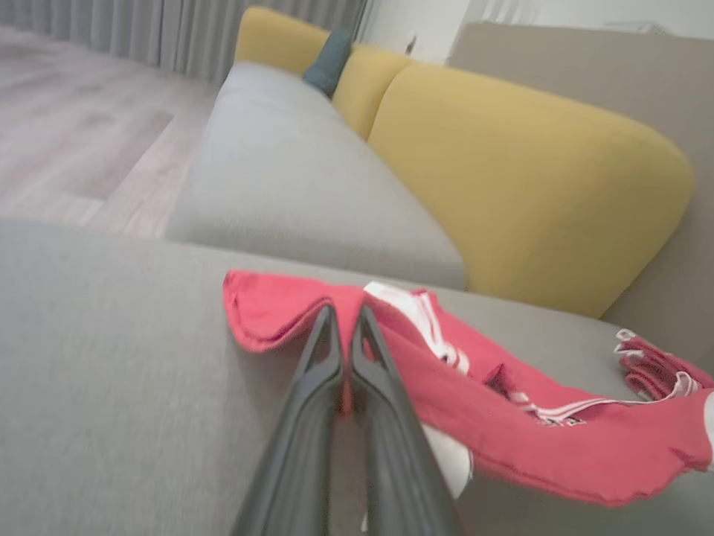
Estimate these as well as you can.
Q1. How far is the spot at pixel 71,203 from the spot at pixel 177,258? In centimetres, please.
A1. 93.6 centimetres

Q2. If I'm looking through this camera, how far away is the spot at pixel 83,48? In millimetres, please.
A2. 2840 millimetres

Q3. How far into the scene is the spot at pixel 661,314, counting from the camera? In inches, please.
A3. 28.8 inches

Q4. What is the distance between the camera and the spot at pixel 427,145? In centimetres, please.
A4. 109.9 centimetres

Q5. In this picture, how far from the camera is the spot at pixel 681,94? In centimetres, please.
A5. 78.2 centimetres

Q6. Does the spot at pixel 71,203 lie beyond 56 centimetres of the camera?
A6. Yes

